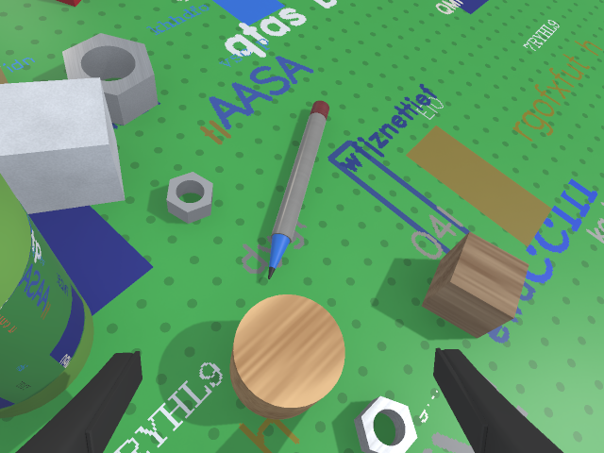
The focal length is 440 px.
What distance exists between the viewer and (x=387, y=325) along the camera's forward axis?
0.196 meters

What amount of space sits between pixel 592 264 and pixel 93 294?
0.244m

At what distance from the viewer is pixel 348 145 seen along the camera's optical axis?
0.245 meters

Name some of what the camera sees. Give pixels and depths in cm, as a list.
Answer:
- block (477,286): 18.0 cm
- nut (398,421): 17.0 cm
- cylinder (286,356): 15.1 cm
- pen (297,184): 21.3 cm

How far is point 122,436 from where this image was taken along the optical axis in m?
0.156

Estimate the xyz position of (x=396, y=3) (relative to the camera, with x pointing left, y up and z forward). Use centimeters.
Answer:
(-6.9, 16.3, 32.3)

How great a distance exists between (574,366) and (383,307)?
0.301 feet

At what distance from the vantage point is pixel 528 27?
0.339m

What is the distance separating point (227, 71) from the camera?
0.257 meters

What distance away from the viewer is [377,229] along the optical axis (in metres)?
0.220

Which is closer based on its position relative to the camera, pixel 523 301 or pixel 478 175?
pixel 523 301

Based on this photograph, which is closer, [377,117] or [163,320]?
[163,320]

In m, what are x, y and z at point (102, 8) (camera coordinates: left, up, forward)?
(0.119, 0.130, 0.264)

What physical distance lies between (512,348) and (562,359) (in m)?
0.024

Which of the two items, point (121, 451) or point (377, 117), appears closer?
point (121, 451)

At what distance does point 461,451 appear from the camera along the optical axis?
174mm

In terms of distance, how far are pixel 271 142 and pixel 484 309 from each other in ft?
0.432

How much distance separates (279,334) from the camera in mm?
154
